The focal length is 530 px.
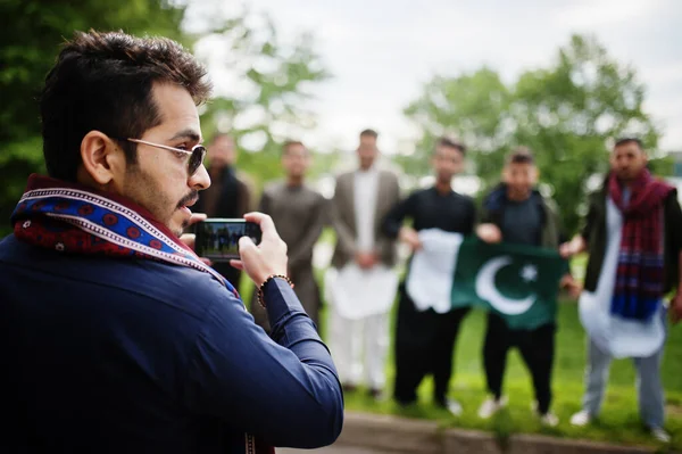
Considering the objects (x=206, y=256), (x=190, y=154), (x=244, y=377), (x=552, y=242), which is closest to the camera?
(x=244, y=377)

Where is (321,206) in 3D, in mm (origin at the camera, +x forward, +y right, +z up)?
(5820, -217, 224)

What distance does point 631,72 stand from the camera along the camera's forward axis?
65.9 ft

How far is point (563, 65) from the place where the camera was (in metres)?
21.0

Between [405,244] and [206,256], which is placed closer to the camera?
[206,256]

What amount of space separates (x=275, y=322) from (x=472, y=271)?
393 cm

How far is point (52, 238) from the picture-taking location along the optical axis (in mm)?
1052

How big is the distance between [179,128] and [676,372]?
8432 millimetres

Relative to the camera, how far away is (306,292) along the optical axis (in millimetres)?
5801

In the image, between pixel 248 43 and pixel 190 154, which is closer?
pixel 190 154

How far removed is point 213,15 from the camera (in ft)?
37.1

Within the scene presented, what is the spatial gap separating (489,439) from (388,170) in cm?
279

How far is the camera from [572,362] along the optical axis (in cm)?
824

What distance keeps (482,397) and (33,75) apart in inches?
198

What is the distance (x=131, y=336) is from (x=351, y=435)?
3986mm

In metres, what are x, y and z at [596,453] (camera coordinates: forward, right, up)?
(4.05, 1.94, -1.72)

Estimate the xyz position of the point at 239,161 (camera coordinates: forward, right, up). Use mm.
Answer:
(12328, -2356, 1527)

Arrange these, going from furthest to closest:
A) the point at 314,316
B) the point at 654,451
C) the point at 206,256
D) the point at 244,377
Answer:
the point at 314,316, the point at 654,451, the point at 206,256, the point at 244,377

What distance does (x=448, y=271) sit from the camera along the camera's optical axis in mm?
4992

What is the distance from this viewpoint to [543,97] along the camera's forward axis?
21234mm

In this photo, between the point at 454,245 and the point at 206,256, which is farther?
the point at 454,245

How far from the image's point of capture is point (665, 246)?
4.29m

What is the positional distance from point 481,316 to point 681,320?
8.82 meters
